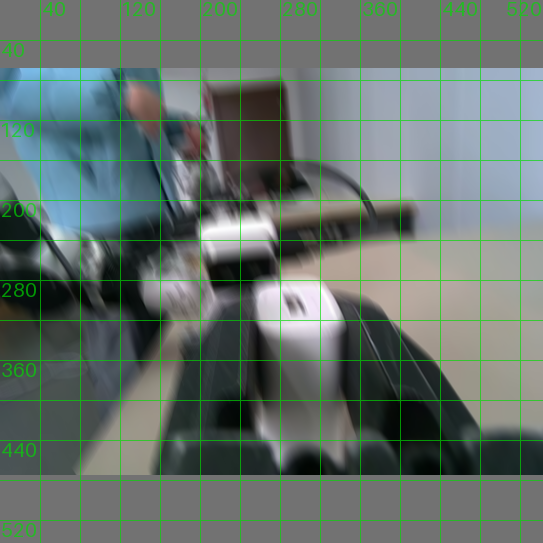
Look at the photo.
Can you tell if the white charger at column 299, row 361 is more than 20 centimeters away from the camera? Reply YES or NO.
NO
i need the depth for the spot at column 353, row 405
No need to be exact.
7 centimeters
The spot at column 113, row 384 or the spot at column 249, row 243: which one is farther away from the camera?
the spot at column 113, row 384
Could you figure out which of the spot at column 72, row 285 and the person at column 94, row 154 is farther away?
the person at column 94, row 154
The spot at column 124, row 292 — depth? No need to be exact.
30 centimeters
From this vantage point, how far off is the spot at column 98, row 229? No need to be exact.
91 centimeters
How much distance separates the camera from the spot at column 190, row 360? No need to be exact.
6 centimeters
